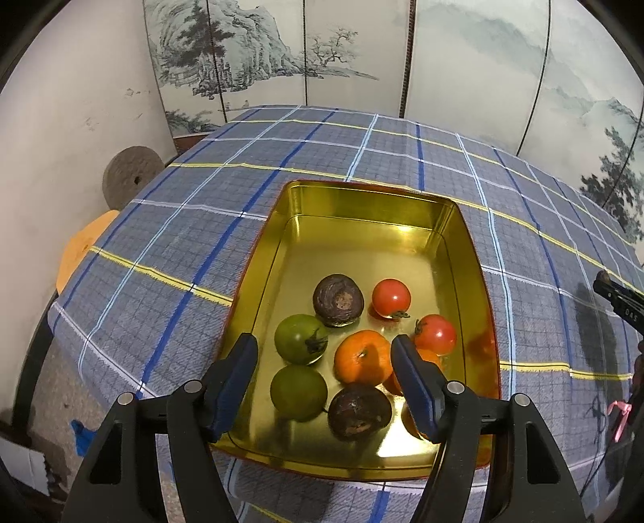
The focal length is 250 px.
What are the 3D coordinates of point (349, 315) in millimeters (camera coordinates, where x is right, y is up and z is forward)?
(20, -32, 180)

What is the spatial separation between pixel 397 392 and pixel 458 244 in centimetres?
14.6

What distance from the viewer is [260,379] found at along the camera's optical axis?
0.167 m

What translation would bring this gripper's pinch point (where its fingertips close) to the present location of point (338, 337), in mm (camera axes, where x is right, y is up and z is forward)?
(13, -16, 57)

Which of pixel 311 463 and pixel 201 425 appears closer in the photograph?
pixel 201 425

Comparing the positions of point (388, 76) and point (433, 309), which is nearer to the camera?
point (433, 309)

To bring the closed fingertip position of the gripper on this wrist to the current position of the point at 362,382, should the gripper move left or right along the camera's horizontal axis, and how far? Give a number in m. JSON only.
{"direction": "right", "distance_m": 0.026}

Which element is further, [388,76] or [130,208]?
[388,76]

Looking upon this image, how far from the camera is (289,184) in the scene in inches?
8.95

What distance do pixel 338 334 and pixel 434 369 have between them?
0.111 metres

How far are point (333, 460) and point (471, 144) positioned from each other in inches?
24.69

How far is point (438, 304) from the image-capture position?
8.02 inches

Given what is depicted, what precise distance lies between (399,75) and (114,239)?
3.091 ft

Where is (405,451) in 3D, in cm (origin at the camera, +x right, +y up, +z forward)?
(5.8, -12.6, 13.3)

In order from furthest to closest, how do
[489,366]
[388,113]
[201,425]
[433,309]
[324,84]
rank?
[324,84] > [388,113] > [433,309] > [489,366] > [201,425]

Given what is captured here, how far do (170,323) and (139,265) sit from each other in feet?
0.334

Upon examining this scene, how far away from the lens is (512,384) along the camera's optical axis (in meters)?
0.153

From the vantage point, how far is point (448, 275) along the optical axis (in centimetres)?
22.2

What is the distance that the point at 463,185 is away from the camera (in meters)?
0.325

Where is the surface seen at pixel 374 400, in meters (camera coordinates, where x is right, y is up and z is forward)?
(0.031, -0.076, 0.130)

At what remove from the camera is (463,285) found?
194 millimetres

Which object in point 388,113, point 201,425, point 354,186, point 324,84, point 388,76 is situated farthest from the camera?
point 324,84

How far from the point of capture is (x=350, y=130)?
437 mm

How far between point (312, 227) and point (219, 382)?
0.667 ft

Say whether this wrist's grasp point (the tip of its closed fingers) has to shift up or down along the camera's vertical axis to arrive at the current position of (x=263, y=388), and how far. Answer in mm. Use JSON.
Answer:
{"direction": "down", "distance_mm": 50}

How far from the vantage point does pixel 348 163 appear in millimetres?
348

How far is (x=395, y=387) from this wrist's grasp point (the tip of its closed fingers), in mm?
73
